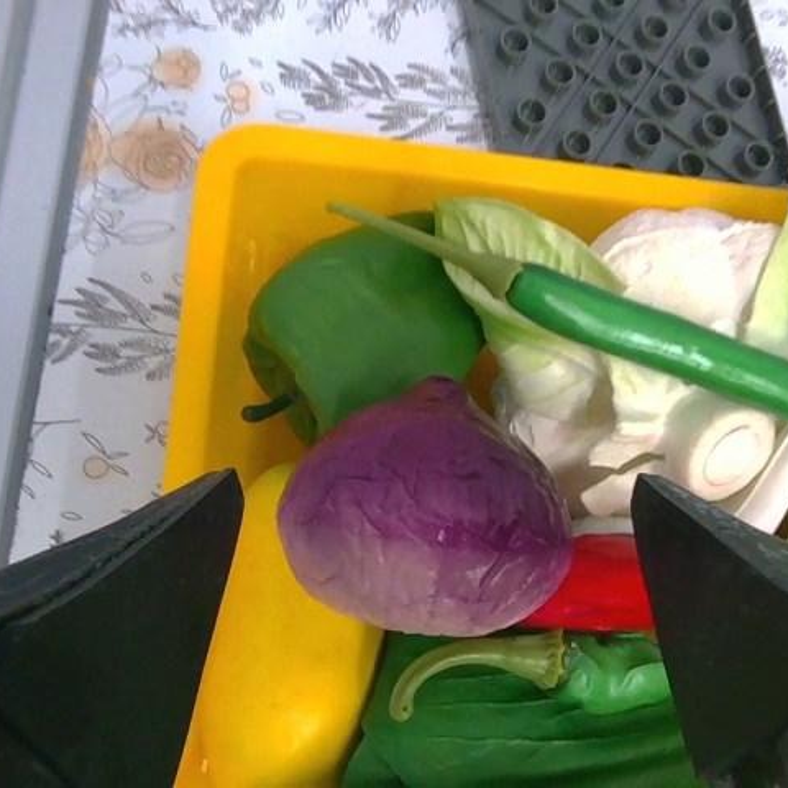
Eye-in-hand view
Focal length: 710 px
With fingers that open to 4 inches, is the food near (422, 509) narrow enough for the gripper to close around it? Yes.
I need the yellow plastic tray near (273, 168) at the food. Do I move it left or right in the picture? Right.
in the picture, is the yellow plastic tray near (273, 168) down or up relative to the food? Up.
How does the food compare with the yellow plastic tray near (273, 168) in distance from the camera? Answer farther or closer. Closer.
